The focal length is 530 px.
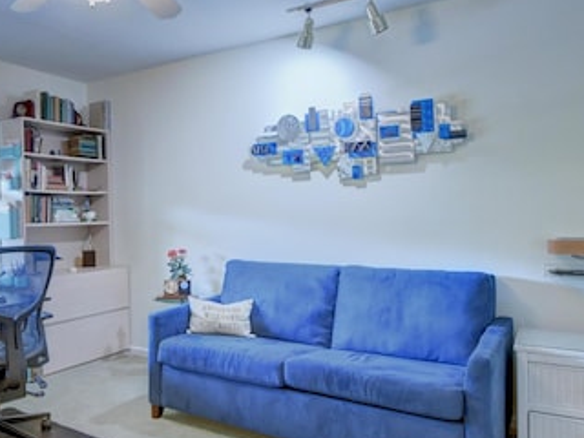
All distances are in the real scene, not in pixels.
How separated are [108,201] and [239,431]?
2529mm

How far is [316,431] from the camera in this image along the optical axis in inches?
107

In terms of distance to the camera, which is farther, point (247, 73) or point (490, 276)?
point (247, 73)

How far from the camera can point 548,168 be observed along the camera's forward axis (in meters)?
3.20

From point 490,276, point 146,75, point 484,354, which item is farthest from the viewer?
point 146,75

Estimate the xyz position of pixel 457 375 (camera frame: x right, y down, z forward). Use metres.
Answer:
(0.74, 0.72, 2.61)

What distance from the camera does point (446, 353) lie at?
2982mm

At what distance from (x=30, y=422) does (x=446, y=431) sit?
223cm

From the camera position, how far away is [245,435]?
3.04 m

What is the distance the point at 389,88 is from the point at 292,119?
685 mm

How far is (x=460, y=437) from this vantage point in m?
2.43

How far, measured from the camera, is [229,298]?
11.9 feet

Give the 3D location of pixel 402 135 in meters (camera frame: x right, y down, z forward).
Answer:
(0.67, -0.53, 3.49)

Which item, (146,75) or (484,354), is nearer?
(484,354)

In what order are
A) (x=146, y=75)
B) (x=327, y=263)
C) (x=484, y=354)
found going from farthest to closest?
(x=146, y=75)
(x=327, y=263)
(x=484, y=354)

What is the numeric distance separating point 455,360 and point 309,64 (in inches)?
84.6

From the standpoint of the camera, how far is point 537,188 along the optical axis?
10.6ft

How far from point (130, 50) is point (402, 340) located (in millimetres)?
2830

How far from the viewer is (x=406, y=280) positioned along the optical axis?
3255mm

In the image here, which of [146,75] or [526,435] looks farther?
[146,75]

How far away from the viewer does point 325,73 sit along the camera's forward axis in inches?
147

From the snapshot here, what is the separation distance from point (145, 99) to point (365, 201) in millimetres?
2187

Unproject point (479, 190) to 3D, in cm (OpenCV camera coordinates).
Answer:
(107, -17, 334)
